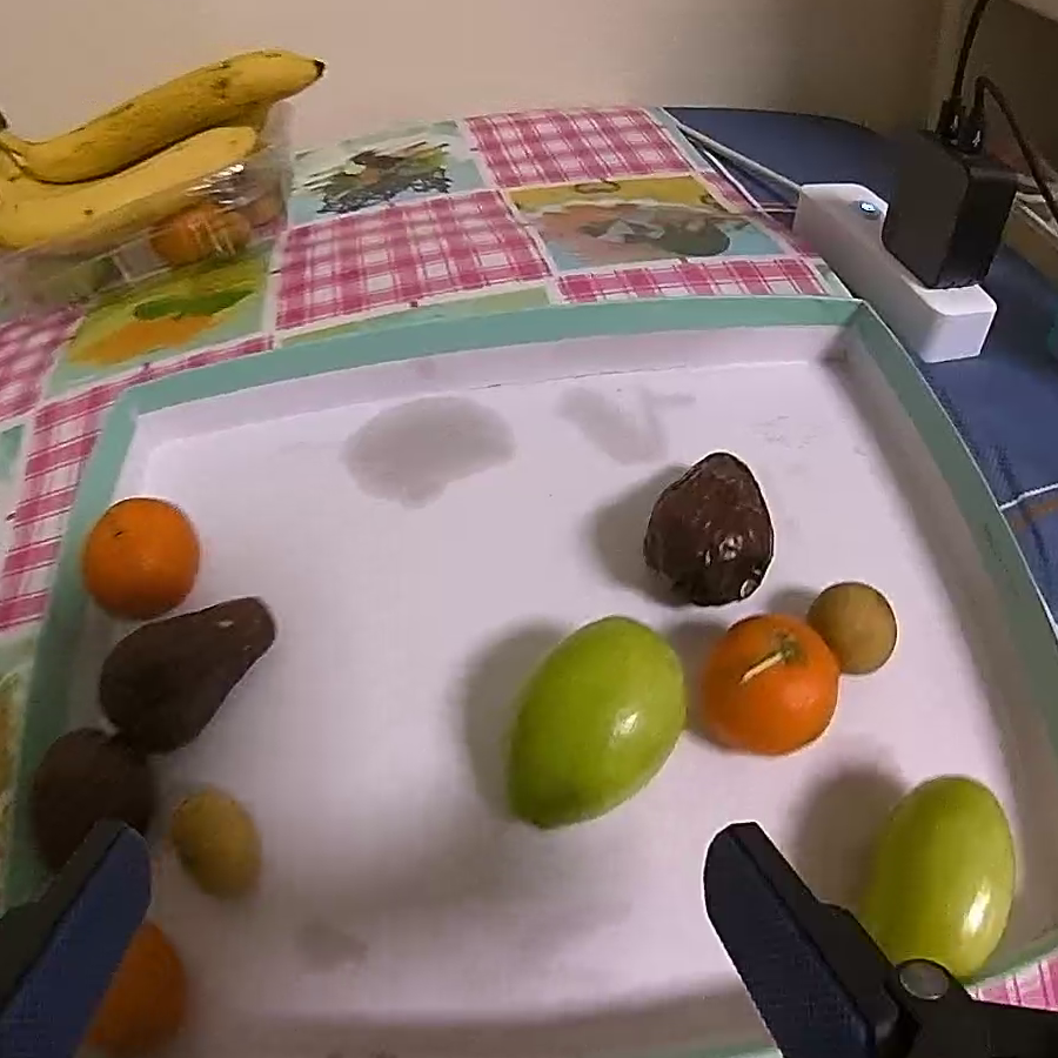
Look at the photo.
Query: When the stem located at (781, 656) and the large green oval fruit located at (597, 723) are slid together sideways, which edge of the large green oval fruit located at (597, 723) makes contact, left or right?
Result: right
Query: If the image is covered over from the bottom upward, is the small olive-brown round fruit located at (218, 841) hidden before the dark brown wrinkled fruit located at (709, 529)?
Result: yes
Query: Suppose this picture is shown in a mirrored, selfie-style preview. Does the small olive-brown round fruit located at (218, 841) appear on the right or left side of the small tan round fruit located at (852, 625)?
Result: right
Query: Reading the image line by line, starting at the top like a page of text, which of the small olive-brown round fruit located at (218, 841) or the stem located at (781, 656) comes later?
Result: the small olive-brown round fruit
Query: Taking max over x of the image's centre point and the small tan round fruit located at (852, 625), which would be picked, the object or the centre?
Result: the object
Query: Scanning the photo from the right edge inward, does the small orange tangerine located at (141, 555) show up earlier than the stem located at (781, 656)?
Result: no
